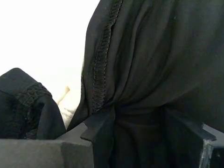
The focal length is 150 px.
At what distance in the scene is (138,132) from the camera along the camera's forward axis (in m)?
0.099

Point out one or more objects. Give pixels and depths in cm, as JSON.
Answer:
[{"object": "black garment", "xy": [163, 70], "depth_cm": 10.0}]

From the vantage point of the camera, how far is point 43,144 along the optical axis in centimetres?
3.6

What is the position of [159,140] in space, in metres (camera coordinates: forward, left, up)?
(0.101, -0.033, -0.038)

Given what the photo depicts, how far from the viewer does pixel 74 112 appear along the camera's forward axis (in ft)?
0.305

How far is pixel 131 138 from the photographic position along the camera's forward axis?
0.332ft

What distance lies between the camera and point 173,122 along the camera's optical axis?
0.080 meters

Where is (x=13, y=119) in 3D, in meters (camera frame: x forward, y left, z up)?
(0.087, 0.055, -0.020)

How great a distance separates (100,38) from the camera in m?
0.094

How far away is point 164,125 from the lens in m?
0.091

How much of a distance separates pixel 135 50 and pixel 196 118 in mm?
61

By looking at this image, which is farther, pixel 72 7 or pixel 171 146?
pixel 72 7

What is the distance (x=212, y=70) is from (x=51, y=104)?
0.106 meters

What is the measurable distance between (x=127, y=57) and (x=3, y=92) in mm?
75

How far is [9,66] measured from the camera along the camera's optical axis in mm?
110

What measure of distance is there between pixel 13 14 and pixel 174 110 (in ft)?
0.445
